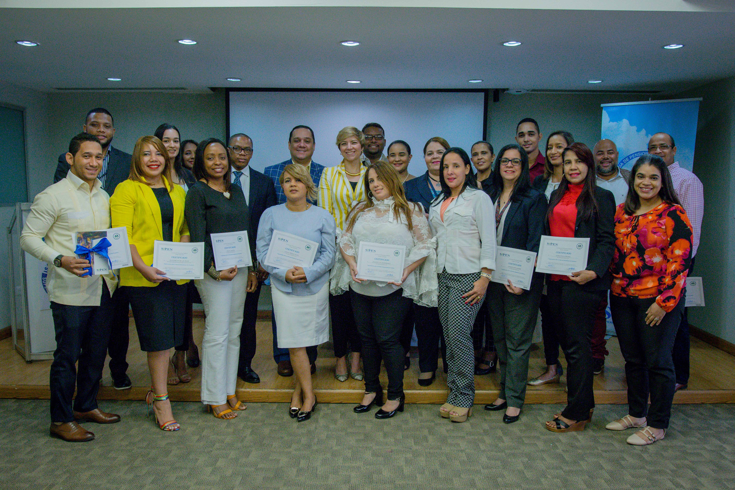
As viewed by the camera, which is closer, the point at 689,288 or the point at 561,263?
the point at 561,263

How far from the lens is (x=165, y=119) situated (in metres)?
5.70

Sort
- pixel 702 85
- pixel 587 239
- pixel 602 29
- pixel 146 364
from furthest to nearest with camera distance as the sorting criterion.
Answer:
pixel 702 85
pixel 146 364
pixel 602 29
pixel 587 239

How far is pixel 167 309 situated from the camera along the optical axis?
2898 millimetres

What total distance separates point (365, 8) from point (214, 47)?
1385 millimetres

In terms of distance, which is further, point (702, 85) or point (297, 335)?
point (702, 85)

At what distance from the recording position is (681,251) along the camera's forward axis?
2676 mm

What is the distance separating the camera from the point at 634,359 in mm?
2902

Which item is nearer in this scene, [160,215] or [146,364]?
[160,215]

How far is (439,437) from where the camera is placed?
2947 mm

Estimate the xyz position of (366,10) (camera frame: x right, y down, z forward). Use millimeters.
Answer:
(-6, -1360, 2941)

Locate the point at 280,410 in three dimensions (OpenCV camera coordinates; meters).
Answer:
(-0.57, 1.08, 3.30)

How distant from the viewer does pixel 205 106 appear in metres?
5.68

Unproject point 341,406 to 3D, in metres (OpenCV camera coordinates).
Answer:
(-0.17, 1.07, 3.36)

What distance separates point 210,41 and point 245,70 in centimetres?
95

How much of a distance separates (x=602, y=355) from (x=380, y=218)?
2.00 m

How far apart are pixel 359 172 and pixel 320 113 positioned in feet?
7.37

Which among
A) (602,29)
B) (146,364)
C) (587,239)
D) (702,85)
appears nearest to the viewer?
(587,239)

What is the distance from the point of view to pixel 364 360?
3.16 m

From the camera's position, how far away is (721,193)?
468 cm

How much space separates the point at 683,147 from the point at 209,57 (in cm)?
417

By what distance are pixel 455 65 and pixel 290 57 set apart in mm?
1374

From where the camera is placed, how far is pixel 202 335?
188 inches
